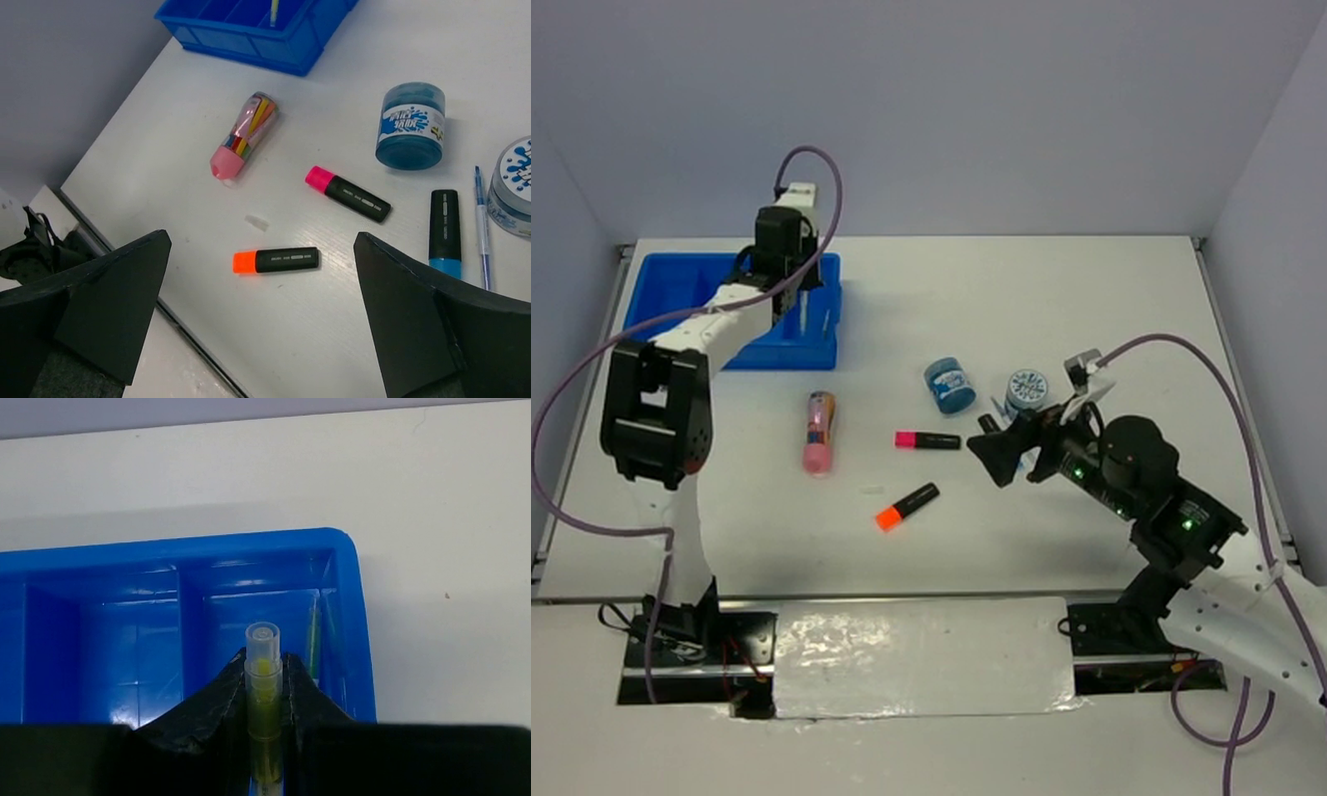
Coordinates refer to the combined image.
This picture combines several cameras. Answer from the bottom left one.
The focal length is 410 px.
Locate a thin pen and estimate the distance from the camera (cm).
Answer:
(263, 675), 10.5 cm

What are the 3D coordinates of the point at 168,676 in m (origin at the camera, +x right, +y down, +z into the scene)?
(-0.063, 0.052, 0.265)

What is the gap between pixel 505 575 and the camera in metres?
0.27

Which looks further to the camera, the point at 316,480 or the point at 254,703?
the point at 316,480

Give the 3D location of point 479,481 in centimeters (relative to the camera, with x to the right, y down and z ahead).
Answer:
(15.5, -8.3, 29.0)

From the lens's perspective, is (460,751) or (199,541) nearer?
(460,751)

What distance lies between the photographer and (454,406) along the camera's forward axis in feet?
1.00

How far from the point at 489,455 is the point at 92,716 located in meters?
0.33

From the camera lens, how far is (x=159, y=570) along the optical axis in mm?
216

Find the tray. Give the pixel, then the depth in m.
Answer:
[98, 557], 0.203 m

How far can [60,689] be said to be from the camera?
243mm

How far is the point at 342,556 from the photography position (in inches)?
7.68

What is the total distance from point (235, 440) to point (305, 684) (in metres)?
0.24

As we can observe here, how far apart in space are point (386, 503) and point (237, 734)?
0.791 ft

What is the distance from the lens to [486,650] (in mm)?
263

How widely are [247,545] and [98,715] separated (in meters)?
0.15

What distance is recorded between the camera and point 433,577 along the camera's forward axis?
0.905 feet

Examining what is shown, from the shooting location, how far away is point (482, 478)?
0.953ft

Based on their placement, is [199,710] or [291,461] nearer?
[199,710]
